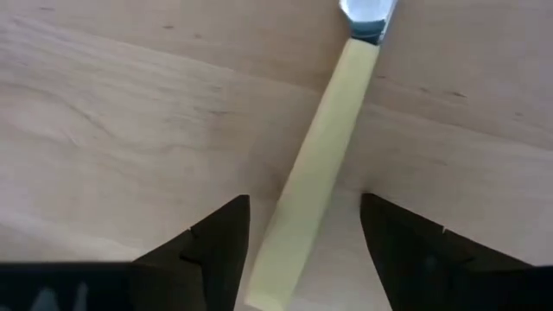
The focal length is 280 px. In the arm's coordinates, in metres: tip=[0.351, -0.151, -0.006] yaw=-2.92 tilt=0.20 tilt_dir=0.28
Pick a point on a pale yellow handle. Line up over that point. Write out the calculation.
Pale yellow handle: pixel (321, 155)
Going straight down, the gripper lands at: (304, 204)
Offset right in the image ≈ 0.005 m
Offset up in the image ≈ 0.024 m
Image right, in the arm's axes = (cos(yaw), sin(yaw)) = (cos(-2.92), sin(-2.92)) = (-0.976, -0.220)
Image up, in the arm's axes = (-sin(yaw), cos(yaw)) = (0.220, -0.976)
Move = offset right * image right + offset up * image up = 0.005 * (-0.976, -0.220) + 0.024 * (0.220, -0.976) = (0.000, -0.025) m
Goal = tip + move = (0.351, -0.151) + (0.000, -0.025) = (0.351, -0.176) m
Length of the move = sqrt(0.000^2 + (-0.025)^2) = 0.025 m
Lined up before moving (within 0.02 m)? 0.025 >= 0.02, so no
